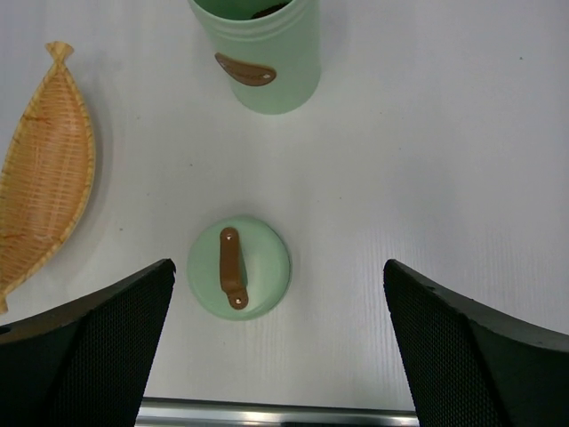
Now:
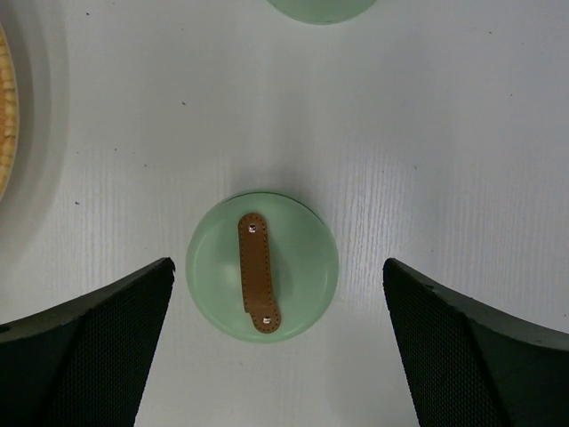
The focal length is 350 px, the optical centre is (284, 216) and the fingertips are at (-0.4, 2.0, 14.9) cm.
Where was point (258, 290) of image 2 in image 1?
[230, 276]
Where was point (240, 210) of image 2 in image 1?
[222, 226]
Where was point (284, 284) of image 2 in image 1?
[250, 275]
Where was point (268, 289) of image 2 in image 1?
[237, 276]
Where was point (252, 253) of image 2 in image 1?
[227, 252]
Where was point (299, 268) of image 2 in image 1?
[260, 263]
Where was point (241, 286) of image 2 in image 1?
[219, 274]
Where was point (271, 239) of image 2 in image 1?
[241, 244]
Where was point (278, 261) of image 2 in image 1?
[246, 259]
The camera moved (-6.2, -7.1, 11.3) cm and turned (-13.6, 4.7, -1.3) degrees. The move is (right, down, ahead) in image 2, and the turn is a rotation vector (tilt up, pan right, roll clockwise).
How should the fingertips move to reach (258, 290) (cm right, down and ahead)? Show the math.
Match in image 1: (230, 276)
Lens distortion: small
Corrected for the turn = (230, 276) rotated by (13.6, -4.7, 1.3) degrees = (200, 191)
Disparity in y = 191 - 290 = -99 px
Pixels from centre = 191 - 216 = -25 px
Depth = (focal length · move down - pixels from centre · move ahead) / disparity = (350 · (-7.1) - (-25) · 11.3) / (-99) = (-2485 - (-282.5)) / (-99) = -2202.5 / (-99) = 22.2 cm
Right of the camera = (x - centre x) · depth / focal length = (258 - 284) · 22.2 / 350 = -1.6 cm
Down from the camera = (y - centre y) · depth / focal length = (290 - 216) · 22.2 / 350 = 4.7 cm
From the fingertips = (right, down, depth) - fingertips = (-1.6, 4.7, 22.2) - (-0.4, 2.0, 14.9) = (-1.2, 2.7, 7.3) cm
Is that point where the fingertips would close? no
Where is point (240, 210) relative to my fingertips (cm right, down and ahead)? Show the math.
Match in image 1: (222, 226)
Lens distortion: small
Corrected for the turn = (222, 226) rotated by (13.6, -4.7, 1.3) degrees = (191, 139)
Disparity in y = 139 - 210 = -71 px
Pixels from centre = 139 - 216 = -77 px
Depth = (focal length · move down - pixels from centre · move ahead) / disparity = (350 · (-7.1) - (-77) · 11.3) / (-71) = (-2485 - (-870.1)) / (-71) = -1614.9 / (-71) = 22.7 cm
Right of the camera = (x - centre x) · depth / focal length = (240 - 284) · 22.7 / 350 = -2.9 cm
Down from the camera = (y - centre y) · depth / focal length = (210 - 216) · 22.7 / 350 = -0.4 cm
From the fingertips = (right, down, depth) - fingertips = (-2.9, -0.4, 22.7) - (-0.4, 2.0, 14.9) = (-2.5, -2.4, 7.8) cm
Is that point where the fingertips would close? no
